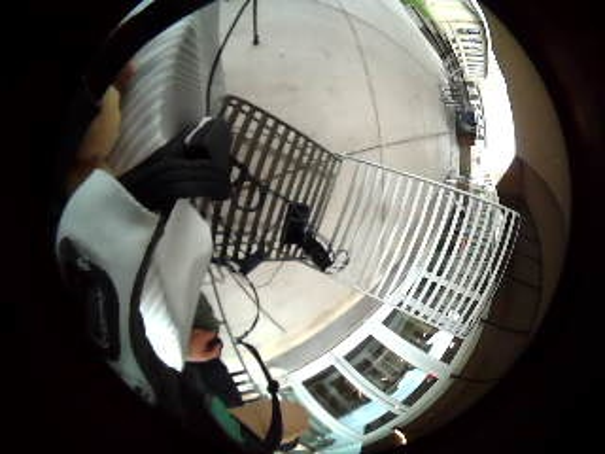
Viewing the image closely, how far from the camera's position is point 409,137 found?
1.279 m

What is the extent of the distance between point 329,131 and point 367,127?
39.7cm

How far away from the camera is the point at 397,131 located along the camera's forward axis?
1171 mm

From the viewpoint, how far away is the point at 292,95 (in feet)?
2.288

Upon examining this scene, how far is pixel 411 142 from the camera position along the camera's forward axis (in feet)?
4.340

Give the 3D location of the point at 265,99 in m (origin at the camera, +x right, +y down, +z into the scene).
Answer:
(-0.239, -0.686, 0.645)

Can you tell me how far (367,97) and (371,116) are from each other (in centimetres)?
17.6

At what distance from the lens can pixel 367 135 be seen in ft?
3.375

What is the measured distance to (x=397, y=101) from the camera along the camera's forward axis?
3.468 feet

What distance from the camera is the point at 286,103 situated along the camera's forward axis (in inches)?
27.65

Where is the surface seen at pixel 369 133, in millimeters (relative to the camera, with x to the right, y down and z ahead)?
(527, -719, 1031)

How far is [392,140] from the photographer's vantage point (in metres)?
1.168

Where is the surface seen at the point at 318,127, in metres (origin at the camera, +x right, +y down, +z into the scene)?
(0.075, -0.600, 0.842)

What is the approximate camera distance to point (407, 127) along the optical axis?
1221 mm

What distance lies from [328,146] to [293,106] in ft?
1.140

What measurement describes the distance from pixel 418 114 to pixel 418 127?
0.664 feet
